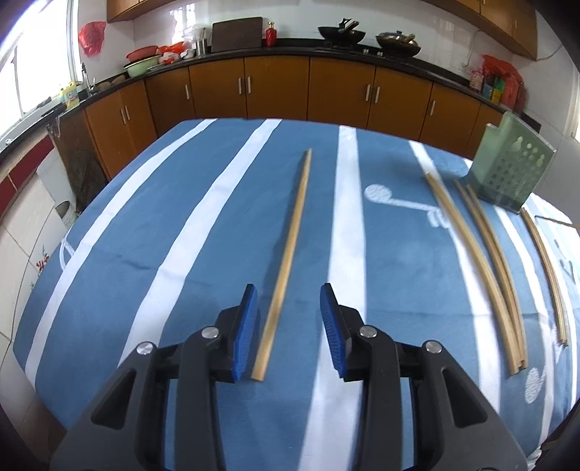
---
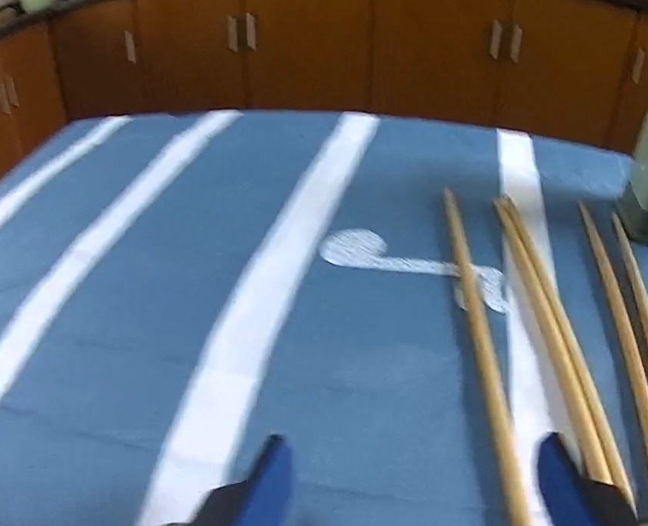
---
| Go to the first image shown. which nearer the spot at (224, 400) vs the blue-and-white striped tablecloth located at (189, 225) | The spot at (224, 400) |
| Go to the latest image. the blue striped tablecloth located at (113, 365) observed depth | 19.8 centimeters |
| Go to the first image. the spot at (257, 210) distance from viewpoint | 20.3 centimeters |
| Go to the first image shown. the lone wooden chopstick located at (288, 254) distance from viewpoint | 17.0 centimeters |
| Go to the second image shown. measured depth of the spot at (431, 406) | 17.2 centimeters |
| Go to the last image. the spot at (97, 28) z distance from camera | 132.8 centimeters |
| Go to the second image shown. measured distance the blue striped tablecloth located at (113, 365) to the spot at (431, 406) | 14.3 centimeters |
